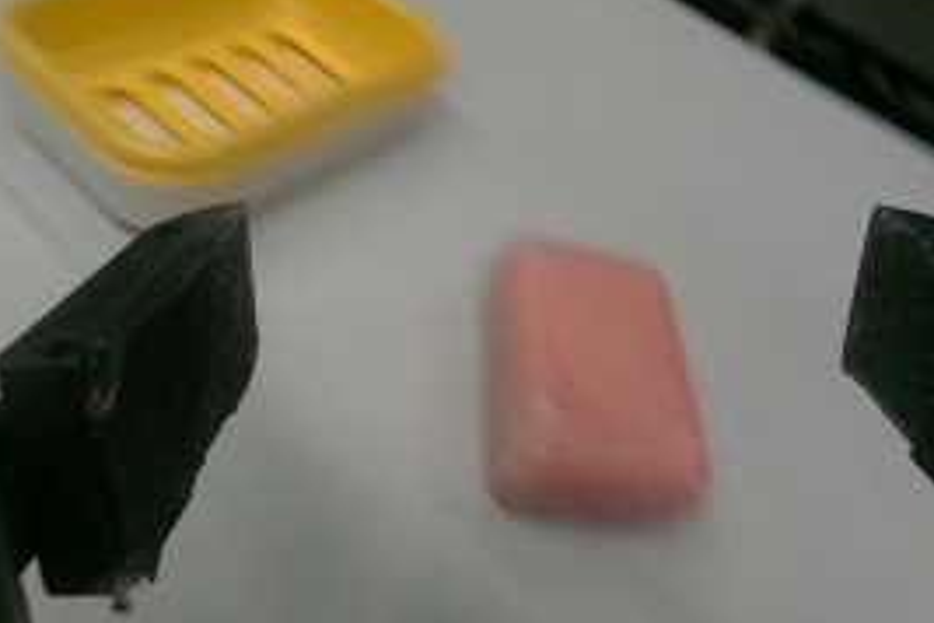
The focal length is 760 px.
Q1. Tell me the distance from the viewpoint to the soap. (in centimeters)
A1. 19.6 cm

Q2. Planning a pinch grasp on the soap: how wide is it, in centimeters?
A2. 5.5 cm

